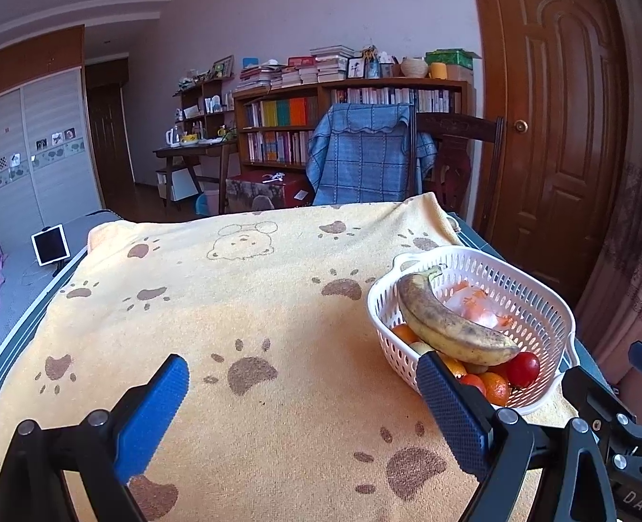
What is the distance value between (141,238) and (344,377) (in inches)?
16.68

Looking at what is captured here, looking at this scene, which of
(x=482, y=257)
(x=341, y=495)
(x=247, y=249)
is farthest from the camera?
(x=247, y=249)

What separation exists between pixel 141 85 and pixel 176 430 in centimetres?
489.5

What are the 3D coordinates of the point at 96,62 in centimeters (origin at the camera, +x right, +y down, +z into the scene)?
(-354.7, -331.4, 285.3)

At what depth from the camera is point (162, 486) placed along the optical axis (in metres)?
0.139

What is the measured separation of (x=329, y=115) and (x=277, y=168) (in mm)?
694

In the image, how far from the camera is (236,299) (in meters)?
0.316

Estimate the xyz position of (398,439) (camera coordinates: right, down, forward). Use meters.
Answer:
(0.059, 0.131, 0.183)

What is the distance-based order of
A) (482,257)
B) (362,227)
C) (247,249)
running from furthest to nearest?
(362,227)
(247,249)
(482,257)

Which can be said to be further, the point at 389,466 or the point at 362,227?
the point at 362,227

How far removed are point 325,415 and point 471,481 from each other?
12.7 centimetres

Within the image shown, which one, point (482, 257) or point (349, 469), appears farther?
point (482, 257)

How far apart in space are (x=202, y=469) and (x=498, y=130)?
125.1 cm

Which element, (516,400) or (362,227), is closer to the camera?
(516,400)

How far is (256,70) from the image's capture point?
1631mm

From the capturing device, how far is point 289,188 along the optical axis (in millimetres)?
1554

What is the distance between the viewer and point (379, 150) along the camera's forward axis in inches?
49.12

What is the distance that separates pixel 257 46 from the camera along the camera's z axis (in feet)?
5.863

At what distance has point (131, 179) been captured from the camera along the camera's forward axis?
4.452 meters

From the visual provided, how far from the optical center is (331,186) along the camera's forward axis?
145.0 centimetres

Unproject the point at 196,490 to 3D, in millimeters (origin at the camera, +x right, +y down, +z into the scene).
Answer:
(-83, 157, 142)

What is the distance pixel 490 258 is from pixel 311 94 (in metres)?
1.662

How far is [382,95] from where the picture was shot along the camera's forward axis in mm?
1322
